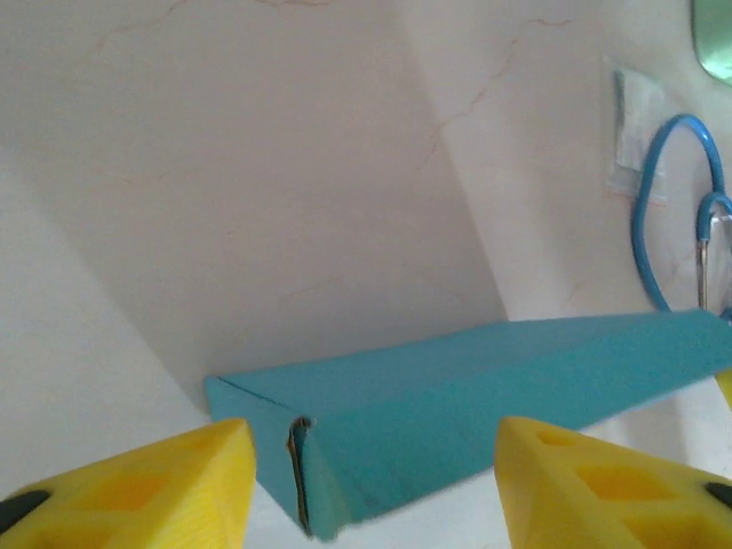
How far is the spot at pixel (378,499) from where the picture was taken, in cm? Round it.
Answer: Roughly 10 cm.
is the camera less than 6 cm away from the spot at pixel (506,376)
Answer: no
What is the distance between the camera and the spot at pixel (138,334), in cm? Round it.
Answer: It's 21 cm away.
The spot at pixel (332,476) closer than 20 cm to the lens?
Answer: yes
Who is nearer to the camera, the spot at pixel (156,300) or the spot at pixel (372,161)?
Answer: It's the spot at pixel (156,300).
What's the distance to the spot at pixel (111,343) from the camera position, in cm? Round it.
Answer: Close to 20 cm.
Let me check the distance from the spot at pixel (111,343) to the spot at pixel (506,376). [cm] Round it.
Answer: I'd say 17 cm.
